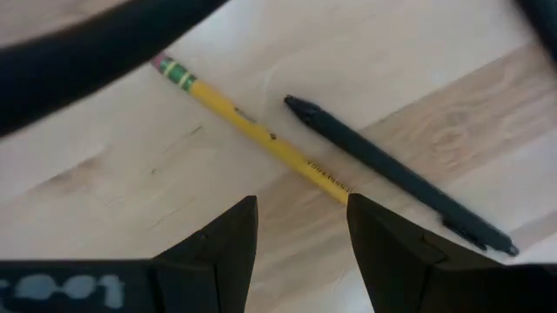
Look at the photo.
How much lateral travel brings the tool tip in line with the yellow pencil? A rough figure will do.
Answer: The horizontal offset in the image from the tool tip to the yellow pencil is 43 mm left.
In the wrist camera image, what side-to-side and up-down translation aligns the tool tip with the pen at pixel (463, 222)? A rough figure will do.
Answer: The end effector points straight at the pen at pixel (463, 222) after shifting 84 mm right and 25 mm down.
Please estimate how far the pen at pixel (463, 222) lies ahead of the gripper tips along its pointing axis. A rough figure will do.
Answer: In the gripper's forward direction, the gap from the tips to the pen at pixel (463, 222) measures 29 mm.
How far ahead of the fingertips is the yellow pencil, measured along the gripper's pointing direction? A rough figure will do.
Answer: Depth-wise, along the approach, the yellow pencil lies in front of the fingers by 26 mm.
